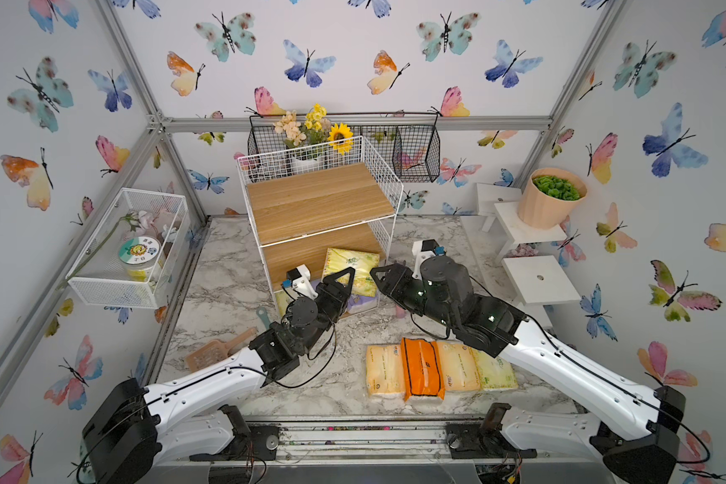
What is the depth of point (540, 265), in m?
0.892
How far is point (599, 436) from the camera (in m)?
0.472
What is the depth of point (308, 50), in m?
0.825
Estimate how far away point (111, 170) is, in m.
0.801
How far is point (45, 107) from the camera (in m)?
0.629
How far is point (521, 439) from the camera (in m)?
0.599
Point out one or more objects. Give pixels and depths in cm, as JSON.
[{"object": "aluminium base rail", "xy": [425, 444], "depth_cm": 75.9}, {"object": "artificial flower bouquet in pot", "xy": [308, 136], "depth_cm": 86.7}, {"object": "pink pot with green plant", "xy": [549, 197], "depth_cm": 79.0}, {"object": "round green-lidded jar", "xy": [139, 254], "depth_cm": 65.9}, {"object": "artificial pink rose stem", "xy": [162, 223], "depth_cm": 80.0}]
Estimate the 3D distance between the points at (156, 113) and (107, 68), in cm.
15.4
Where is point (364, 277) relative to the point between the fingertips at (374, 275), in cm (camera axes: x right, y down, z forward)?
-2.2, 0.4, -0.2
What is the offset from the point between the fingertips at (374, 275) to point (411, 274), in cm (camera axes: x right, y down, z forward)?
6.1, -1.0, -8.6
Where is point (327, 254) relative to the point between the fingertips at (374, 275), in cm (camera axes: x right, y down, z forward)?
-10.7, -4.6, 3.8
